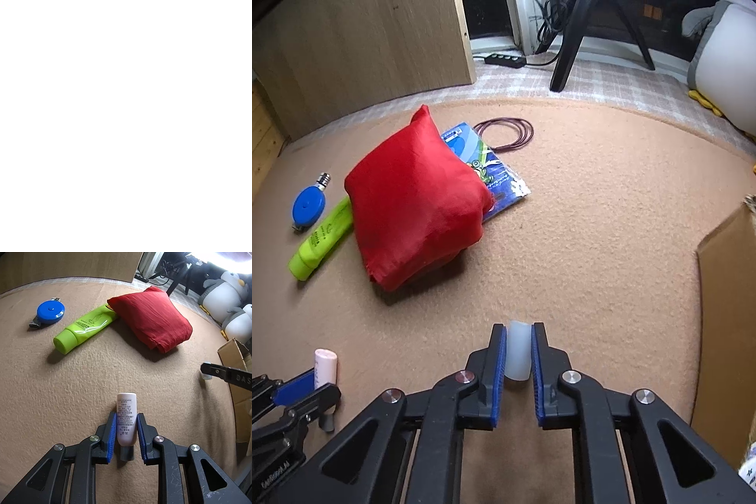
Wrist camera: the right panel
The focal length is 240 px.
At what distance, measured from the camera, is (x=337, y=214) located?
189 millimetres

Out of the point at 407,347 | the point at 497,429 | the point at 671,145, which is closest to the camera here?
the point at 497,429

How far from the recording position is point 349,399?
133 mm

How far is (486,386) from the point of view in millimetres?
70

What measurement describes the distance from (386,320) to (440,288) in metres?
0.049

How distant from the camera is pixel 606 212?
150mm

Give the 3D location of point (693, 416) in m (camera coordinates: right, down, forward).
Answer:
(0.115, 0.099, 0.084)

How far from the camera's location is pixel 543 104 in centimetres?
20.8

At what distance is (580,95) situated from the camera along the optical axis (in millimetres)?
212

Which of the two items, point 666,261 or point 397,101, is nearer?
point 666,261

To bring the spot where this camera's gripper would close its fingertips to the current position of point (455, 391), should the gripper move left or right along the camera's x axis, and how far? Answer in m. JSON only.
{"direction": "left", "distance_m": 0.024}

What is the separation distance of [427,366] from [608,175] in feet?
0.605

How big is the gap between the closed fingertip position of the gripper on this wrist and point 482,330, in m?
0.024

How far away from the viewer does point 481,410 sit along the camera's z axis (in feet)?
0.201

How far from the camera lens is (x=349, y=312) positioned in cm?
16.1

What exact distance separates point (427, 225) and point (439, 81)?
0.861ft

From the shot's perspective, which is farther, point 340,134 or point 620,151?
point 340,134

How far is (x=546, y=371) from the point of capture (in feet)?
0.254

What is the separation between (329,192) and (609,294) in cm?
31.2

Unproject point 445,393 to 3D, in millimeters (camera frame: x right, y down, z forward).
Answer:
(-19, 44, 64)

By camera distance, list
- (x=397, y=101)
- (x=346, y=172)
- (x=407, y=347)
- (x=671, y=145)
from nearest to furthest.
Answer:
(x=407, y=347)
(x=671, y=145)
(x=346, y=172)
(x=397, y=101)

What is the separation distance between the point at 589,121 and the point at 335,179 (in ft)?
0.966

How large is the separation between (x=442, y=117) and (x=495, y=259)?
18.5cm

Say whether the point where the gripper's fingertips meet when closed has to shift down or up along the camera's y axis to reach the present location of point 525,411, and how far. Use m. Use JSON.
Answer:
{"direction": "down", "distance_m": 0.045}

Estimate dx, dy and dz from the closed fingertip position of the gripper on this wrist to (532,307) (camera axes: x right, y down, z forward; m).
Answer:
(0.008, -0.013, 0.011)

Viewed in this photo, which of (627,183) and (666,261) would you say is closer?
(666,261)

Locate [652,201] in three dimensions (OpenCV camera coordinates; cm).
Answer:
(10.7, -3.9, 14.7)
